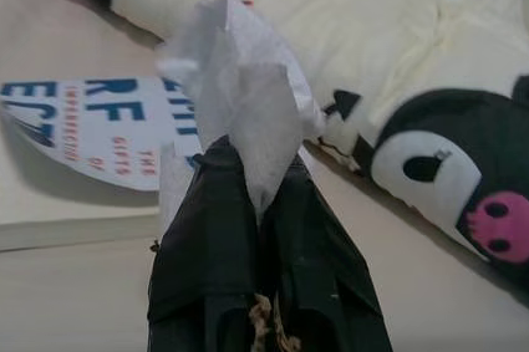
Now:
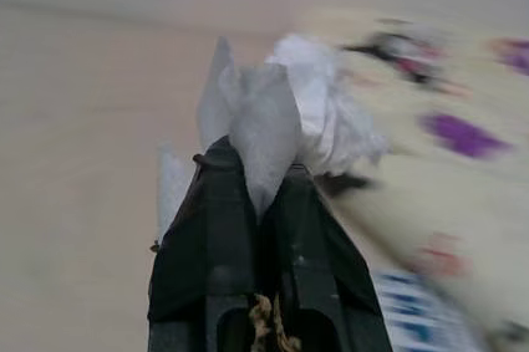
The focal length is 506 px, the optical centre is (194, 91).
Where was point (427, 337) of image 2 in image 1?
hidden
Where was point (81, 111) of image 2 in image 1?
out of view
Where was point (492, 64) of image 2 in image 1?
out of view
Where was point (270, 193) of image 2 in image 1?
on the gripper
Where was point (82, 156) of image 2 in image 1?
out of view
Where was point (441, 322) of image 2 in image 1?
hidden
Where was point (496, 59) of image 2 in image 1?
out of view
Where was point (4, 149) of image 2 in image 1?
out of view
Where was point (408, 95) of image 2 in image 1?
out of view
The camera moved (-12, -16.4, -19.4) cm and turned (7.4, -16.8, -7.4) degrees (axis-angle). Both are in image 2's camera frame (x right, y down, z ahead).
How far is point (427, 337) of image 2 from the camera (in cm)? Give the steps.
In image 1: hidden, so can't triangulate
Estimated depth ≈ 50.7 cm
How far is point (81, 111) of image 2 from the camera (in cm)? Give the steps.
In image 1: out of view, so can't triangulate
Estimated depth ≈ 89.6 cm
